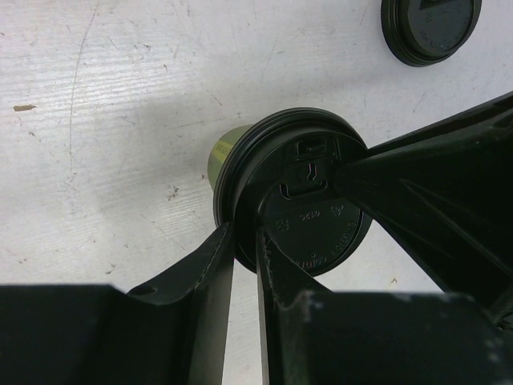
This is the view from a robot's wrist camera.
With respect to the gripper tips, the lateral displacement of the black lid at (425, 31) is 14.5cm to the right.
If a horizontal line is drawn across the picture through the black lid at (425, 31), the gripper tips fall below it.
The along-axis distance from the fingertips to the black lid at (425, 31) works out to 19.3cm.
